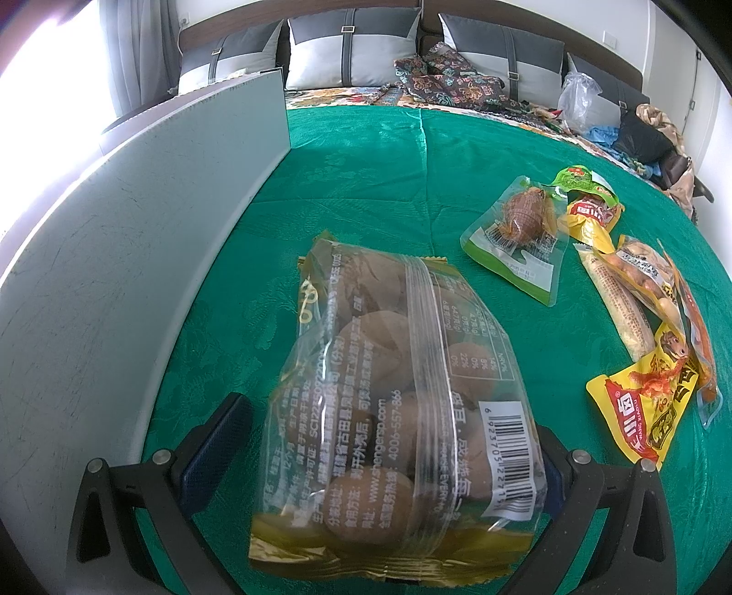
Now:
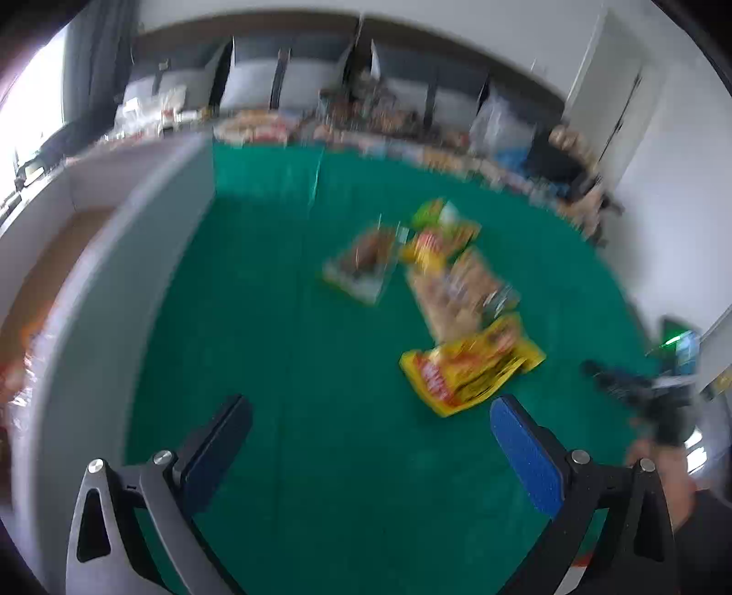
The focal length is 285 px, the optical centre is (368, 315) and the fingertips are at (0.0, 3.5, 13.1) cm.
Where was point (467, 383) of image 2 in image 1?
[660, 419]
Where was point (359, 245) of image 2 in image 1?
[514, 206]
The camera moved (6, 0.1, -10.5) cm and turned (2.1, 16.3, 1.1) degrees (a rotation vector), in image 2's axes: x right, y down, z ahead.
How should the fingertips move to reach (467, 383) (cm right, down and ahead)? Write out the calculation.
Same point in image 1: (660, 419)
Lens distortion: too large to triangulate
Depth ≈ 23.0 cm
Right of the camera ≈ 8.5 cm
Down from the camera ≈ 5.9 cm
Offset = (right, down, depth) - fingertips = (8.5, 5.9, 23.0) - (0.0, 3.5, 13.1) = (8.5, 2.4, 9.9) cm
Is that point where the fingertips would close? no
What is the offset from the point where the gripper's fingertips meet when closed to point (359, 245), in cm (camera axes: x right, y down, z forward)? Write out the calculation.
Same point in image 1: (514, 206)
Lens distortion: too large to triangulate
Depth ≈ 30.3 cm
Right of the camera ≈ -1.0 cm
Down from the camera ≈ -7.6 cm
Offset = (right, down, depth) - fingertips = (-1.0, -7.6, 30.3) - (0.0, 3.5, 13.1) = (-1.0, -11.1, 17.2) cm
Is that point where the fingertips would close? no
